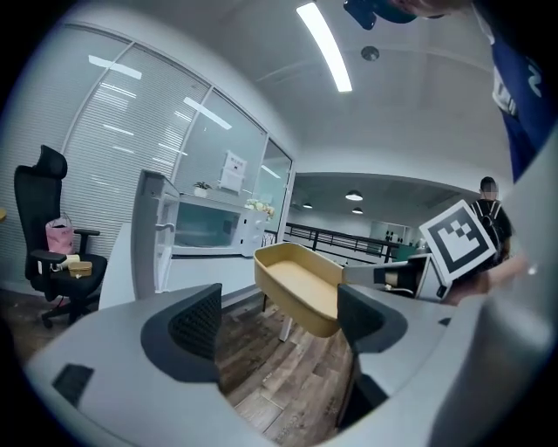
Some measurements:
camera to point column 207, row 236 distance pls
approximately 0.55 meters

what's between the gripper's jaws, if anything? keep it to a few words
a tan rectangular container

how far is it point column 207, row 236 to point column 289, row 125
approximately 2.84 meters

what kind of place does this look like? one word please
office

what is distance of point column 237, row 306 to the camera
approximately 1.23 meters

How far is the container at column 301, row 284 from me, looking through this camera?
approximately 0.21 meters

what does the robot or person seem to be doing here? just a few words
moving a container near an open microwave

